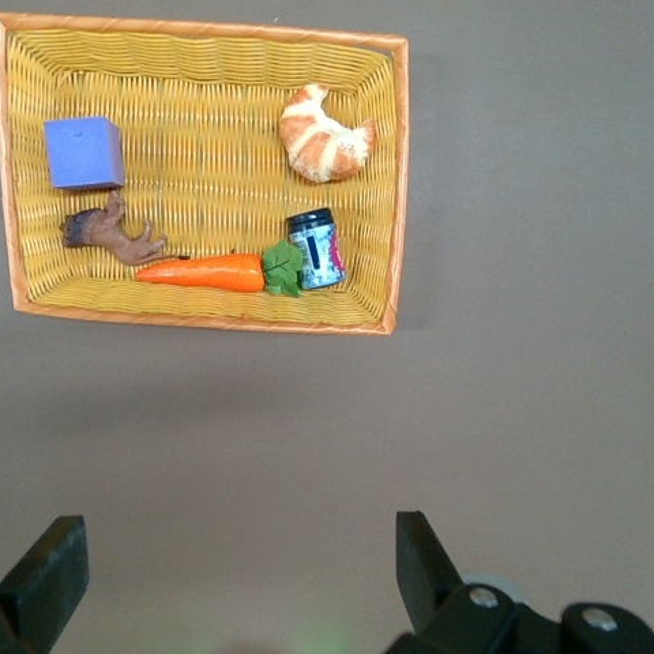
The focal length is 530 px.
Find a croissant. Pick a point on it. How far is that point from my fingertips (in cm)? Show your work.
Where the fingertips would meet: pixel (243, 521), depth ≈ 16.4 cm
Croissant: pixel (327, 150), depth ≈ 52.0 cm
Ahead = object depth - fingertip depth = 52.0 - 16.4 = 35.6 cm
Right of the fingertips ≈ 6.0 cm
Down from the fingertips ≈ -23.6 cm
Total distance = √(ahead² + right² + down²) = √(35.6² + 6.0² + (-23.6)²) = 43.1 cm
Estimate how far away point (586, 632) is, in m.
0.092
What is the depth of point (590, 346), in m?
0.603
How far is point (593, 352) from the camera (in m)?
0.604
